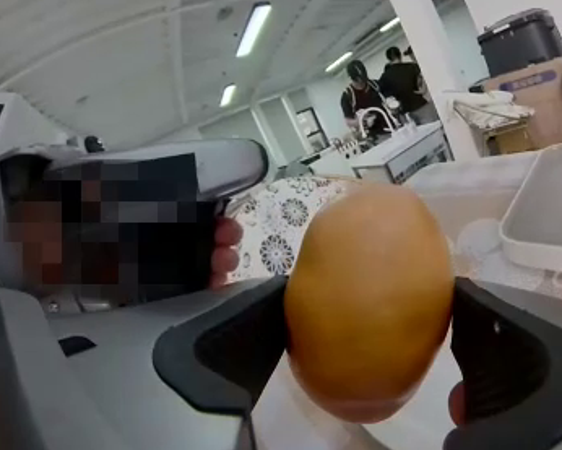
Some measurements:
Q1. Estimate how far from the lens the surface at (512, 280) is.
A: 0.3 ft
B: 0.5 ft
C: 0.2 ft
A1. B

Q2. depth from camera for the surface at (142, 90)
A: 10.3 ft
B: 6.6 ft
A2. A

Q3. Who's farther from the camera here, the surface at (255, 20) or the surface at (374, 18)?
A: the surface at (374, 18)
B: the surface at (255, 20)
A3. A

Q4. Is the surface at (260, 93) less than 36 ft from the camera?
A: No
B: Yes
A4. B

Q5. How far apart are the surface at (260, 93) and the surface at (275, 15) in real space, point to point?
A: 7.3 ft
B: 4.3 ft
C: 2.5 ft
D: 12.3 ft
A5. A

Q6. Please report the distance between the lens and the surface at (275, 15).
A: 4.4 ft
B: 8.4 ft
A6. B

